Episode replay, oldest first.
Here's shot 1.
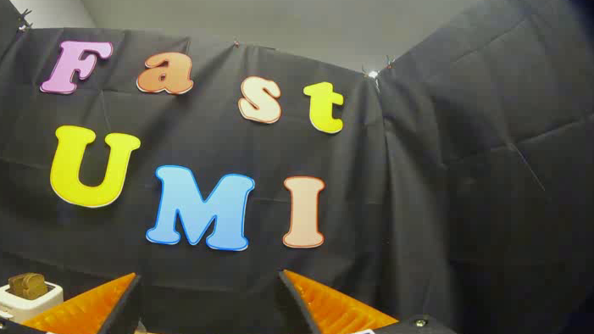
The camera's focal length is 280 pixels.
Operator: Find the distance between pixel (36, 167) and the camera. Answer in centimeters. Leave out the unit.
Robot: 61.1
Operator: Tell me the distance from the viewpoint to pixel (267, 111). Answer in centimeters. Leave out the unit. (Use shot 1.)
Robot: 109.7
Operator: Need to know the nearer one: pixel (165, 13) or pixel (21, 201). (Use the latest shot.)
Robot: pixel (21, 201)
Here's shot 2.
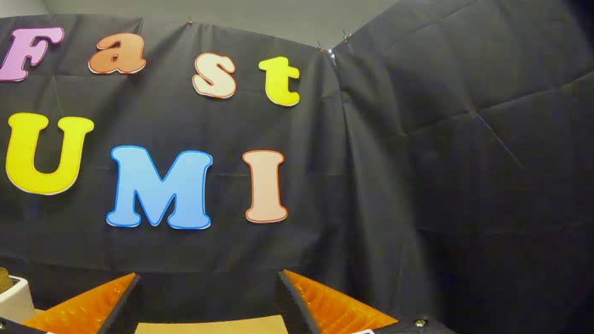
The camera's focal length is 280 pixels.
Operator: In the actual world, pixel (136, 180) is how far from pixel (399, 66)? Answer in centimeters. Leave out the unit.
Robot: 113.0
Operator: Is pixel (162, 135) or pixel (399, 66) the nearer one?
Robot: pixel (162, 135)
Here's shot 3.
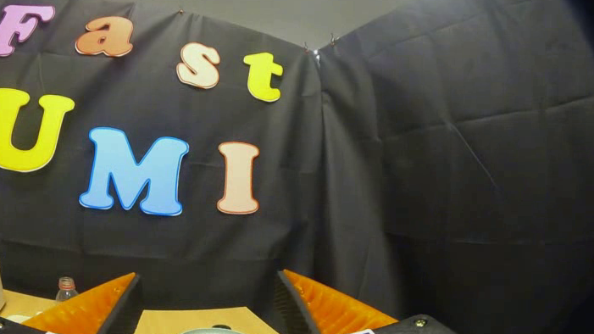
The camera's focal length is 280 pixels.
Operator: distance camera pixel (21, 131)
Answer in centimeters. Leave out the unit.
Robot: 50.7
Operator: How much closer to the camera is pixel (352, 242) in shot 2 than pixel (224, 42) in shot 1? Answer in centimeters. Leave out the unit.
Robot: 22.2
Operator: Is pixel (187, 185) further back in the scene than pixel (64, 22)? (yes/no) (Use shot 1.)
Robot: No
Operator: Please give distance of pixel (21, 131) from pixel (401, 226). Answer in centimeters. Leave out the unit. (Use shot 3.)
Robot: 127.6
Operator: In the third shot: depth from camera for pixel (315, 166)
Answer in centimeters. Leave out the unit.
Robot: 111.1
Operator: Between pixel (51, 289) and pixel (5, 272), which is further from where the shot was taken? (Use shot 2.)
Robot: pixel (51, 289)
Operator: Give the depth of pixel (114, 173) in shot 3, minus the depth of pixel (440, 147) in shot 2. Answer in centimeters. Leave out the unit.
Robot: -13.3
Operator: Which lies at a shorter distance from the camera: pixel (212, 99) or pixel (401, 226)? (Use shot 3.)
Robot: pixel (401, 226)
